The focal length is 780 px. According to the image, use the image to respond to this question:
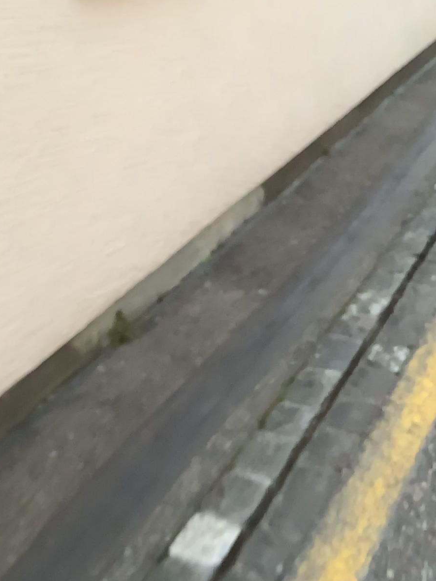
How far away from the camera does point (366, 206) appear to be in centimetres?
337

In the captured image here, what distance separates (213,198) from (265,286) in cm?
49

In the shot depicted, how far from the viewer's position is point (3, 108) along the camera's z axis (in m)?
1.98

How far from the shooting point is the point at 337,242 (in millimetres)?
3056

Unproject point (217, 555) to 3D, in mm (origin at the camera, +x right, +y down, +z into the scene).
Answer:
(-1, 580, 1717)

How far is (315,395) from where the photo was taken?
7.24 ft

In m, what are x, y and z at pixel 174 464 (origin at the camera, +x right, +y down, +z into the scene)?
(-0.11, 0.44, 1.99)

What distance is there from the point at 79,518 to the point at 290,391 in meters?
0.70

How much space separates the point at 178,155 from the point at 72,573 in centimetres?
156

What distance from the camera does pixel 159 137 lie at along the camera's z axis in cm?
266

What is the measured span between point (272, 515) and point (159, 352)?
2.48 ft

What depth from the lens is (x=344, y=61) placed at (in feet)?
13.7

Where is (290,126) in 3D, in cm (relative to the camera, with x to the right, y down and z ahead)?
(34, -76, 363)

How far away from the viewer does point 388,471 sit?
192 cm

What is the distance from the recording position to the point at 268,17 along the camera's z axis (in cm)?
328

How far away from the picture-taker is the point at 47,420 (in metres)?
2.18

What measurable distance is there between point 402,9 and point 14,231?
3.75 metres
